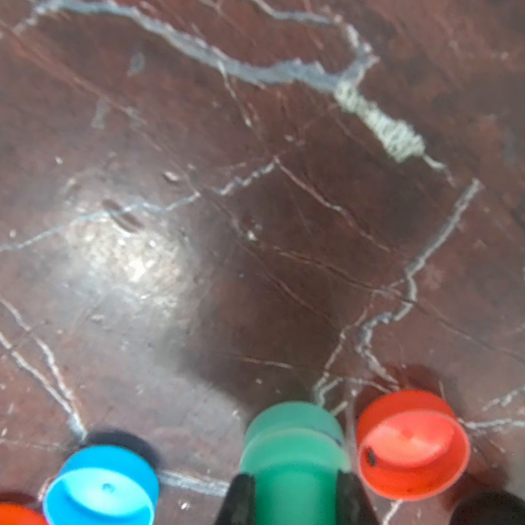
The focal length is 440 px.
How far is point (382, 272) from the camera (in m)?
0.096
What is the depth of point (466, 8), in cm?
7.8
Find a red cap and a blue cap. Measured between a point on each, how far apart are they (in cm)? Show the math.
Red cap: at (409, 435), depth ~ 11.0 cm
Blue cap: at (101, 497), depth ~ 11.6 cm
Offset in the image plane ~ 8.2 cm
Depth offset = 11.6 - 11.0 = 0.6 cm
Straight-line distance = sqrt(offset in the image plane**2 + depth offset**2) = sqrt(8.2**2 + 0.6**2) = 8.2 cm
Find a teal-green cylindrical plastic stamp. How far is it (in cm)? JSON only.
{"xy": [296, 459], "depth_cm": 9.4}
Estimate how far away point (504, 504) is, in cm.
11.0
